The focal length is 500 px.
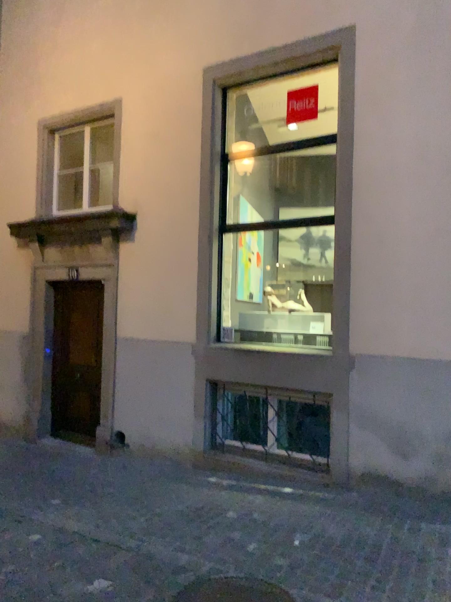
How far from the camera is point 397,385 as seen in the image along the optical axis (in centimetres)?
450

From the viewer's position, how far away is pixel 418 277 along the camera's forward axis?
442cm

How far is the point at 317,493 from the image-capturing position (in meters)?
4.39

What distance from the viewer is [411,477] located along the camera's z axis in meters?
4.41

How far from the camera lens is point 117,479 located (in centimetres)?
495

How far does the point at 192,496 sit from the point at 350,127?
371 cm

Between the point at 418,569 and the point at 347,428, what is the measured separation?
172cm

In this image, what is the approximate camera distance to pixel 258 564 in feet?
10.5

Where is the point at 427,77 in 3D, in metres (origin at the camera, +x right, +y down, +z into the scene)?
(1.79, -1.91, 4.40)

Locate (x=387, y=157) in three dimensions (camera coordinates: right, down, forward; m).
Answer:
(1.51, -1.27, 4.63)

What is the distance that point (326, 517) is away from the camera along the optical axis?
3.89m

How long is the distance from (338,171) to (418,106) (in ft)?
2.90

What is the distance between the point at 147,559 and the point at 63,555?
608 mm

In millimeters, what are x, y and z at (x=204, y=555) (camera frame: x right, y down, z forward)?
(-136, 1751, 3355)

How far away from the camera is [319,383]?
4.94 m

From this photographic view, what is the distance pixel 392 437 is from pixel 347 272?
156 cm

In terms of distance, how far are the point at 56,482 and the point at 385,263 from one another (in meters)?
3.82

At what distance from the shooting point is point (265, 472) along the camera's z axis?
4992 millimetres
